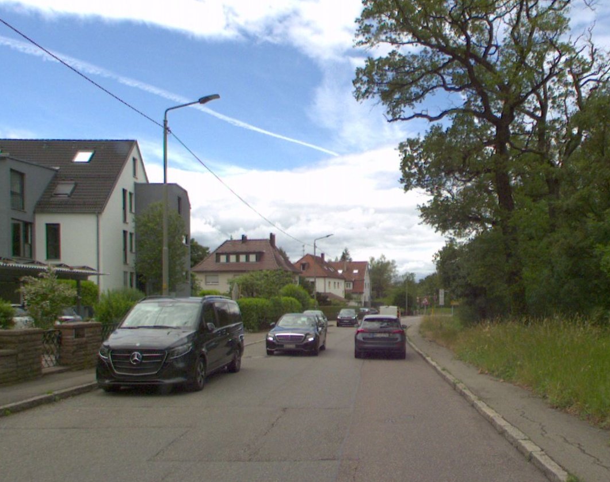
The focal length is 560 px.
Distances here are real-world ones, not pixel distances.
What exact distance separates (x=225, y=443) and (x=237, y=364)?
766cm

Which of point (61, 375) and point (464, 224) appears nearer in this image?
point (61, 375)

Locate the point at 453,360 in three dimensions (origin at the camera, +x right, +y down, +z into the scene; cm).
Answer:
(456, 357, 1625)

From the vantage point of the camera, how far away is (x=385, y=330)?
17204 mm

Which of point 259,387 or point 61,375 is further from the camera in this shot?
point 61,375

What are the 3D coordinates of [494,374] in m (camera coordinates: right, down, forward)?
(4.45, 3.06, 12.32)

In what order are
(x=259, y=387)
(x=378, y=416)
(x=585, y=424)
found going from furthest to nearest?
(x=259, y=387), (x=378, y=416), (x=585, y=424)

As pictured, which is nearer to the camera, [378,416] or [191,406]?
[378,416]

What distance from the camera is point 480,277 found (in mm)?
26426

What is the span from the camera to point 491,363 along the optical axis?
1307cm

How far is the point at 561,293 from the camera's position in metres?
21.2

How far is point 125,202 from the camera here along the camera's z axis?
42.3 meters

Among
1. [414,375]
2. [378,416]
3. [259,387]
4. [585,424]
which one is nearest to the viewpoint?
[585,424]

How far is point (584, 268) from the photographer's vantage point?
59.7ft

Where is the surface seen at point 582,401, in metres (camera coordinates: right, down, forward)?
(4.10, 2.30, 7.57)

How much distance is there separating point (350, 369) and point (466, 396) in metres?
5.22

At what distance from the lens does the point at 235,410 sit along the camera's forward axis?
8619 mm

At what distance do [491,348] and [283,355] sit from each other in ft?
25.7

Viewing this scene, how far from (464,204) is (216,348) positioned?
20.9m

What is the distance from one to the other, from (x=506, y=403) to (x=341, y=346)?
1539cm

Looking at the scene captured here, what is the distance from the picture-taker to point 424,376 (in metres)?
12.8

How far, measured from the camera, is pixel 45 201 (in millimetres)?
38552

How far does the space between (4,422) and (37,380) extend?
3548mm
